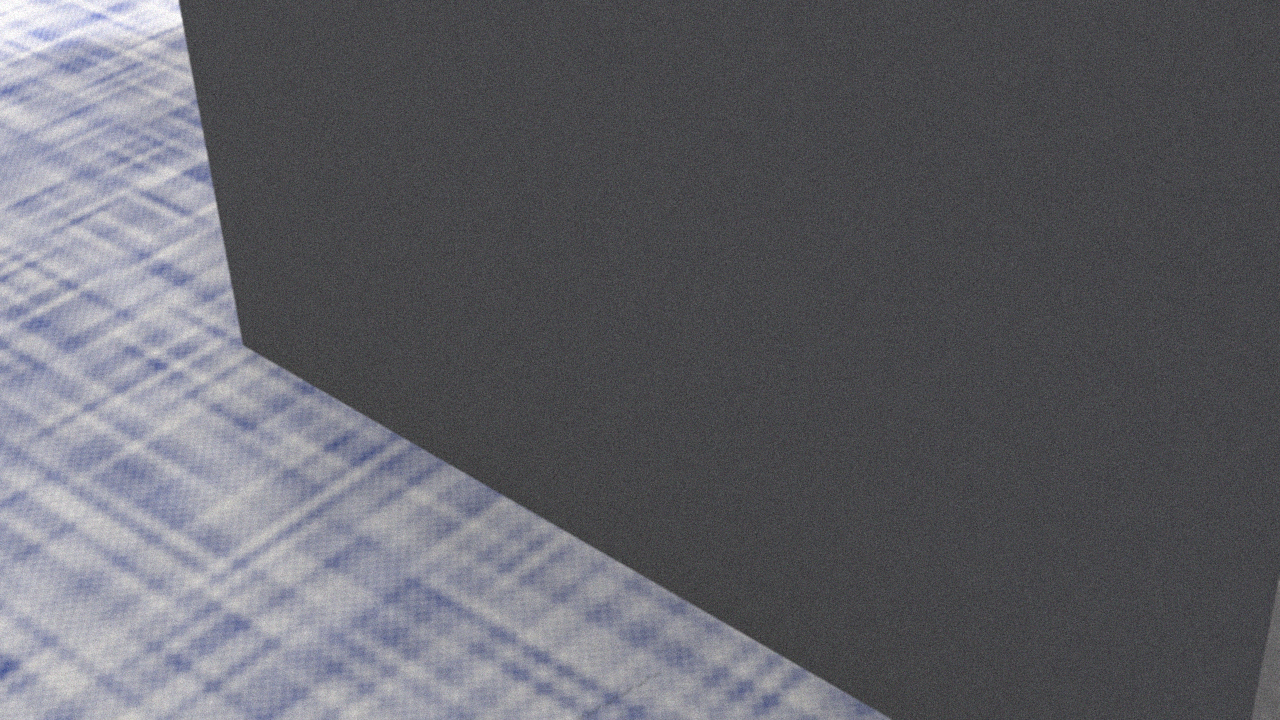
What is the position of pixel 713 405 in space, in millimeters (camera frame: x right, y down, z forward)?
(13, 8, 350)

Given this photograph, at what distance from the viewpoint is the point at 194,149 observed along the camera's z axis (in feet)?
1.81

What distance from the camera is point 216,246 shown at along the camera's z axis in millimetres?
506

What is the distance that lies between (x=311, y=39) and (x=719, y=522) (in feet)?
0.42

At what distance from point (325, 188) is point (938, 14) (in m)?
0.17

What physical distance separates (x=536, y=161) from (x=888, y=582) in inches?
3.92

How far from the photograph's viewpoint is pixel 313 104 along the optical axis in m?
0.40

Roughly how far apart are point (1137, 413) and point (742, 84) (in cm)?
8.1

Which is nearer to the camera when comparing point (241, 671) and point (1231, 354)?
point (1231, 354)

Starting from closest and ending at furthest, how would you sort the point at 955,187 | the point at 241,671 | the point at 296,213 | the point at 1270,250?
the point at 1270,250
the point at 955,187
the point at 241,671
the point at 296,213

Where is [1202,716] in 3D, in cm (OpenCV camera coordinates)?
(8.8, 5.6, 30.0)

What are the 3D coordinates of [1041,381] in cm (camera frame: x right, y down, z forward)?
(6.1, 0.3, 29.2)

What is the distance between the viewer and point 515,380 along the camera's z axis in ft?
1.28

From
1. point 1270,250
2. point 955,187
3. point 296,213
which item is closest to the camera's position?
point 1270,250

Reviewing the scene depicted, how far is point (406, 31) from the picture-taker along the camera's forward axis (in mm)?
363

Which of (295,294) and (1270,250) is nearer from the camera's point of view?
(1270,250)

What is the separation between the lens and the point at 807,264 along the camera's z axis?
31.6 centimetres

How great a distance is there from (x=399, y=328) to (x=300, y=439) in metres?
0.04

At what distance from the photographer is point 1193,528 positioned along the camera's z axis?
11.18 inches

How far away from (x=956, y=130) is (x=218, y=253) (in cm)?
27.1

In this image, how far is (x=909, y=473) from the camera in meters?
0.32

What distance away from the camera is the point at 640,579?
390 mm
